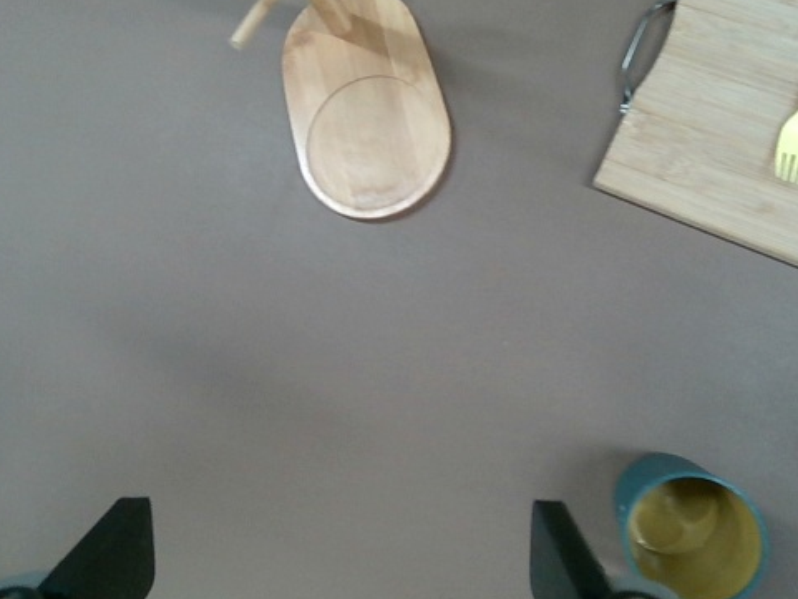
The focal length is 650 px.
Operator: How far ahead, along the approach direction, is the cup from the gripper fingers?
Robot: 0.288 meters
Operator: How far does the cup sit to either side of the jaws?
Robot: right by 0.235 meters
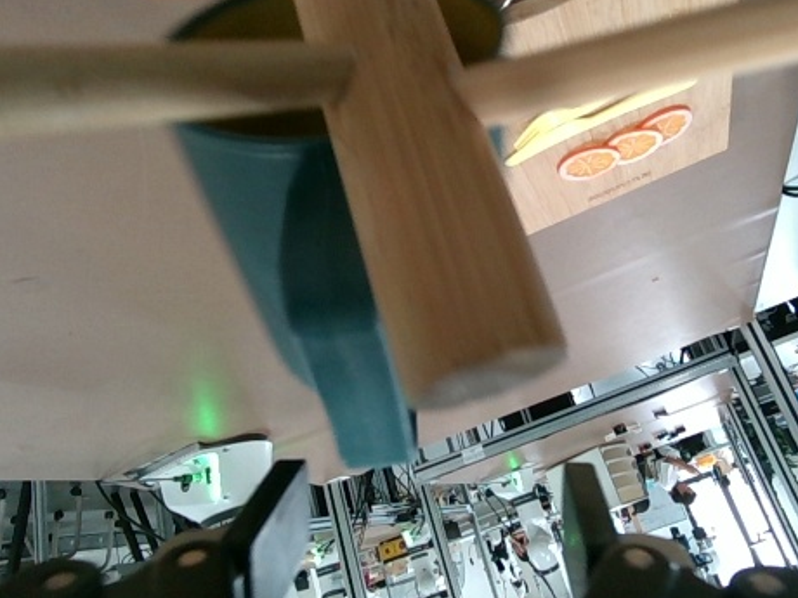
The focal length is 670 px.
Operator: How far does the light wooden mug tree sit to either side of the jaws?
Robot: right by 0.009 meters
